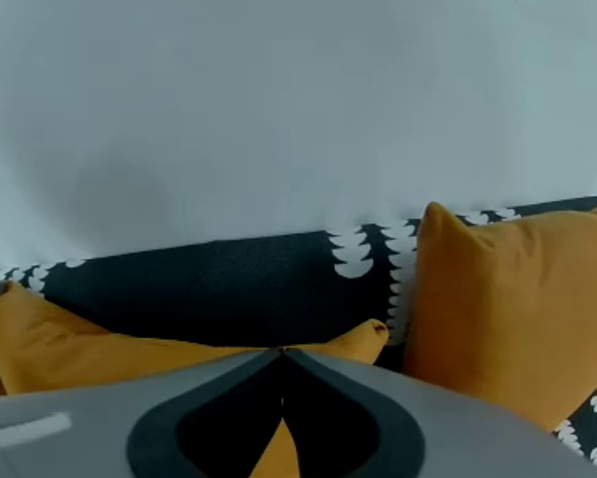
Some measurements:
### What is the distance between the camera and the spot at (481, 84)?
22.1cm

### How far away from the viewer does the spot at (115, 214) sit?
25.7cm

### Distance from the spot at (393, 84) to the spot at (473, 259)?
18.7cm

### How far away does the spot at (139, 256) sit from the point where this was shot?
27.7cm

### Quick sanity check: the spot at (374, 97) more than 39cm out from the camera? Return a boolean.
False

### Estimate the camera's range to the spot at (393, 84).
21.9cm

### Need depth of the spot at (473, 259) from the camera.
16.4cm

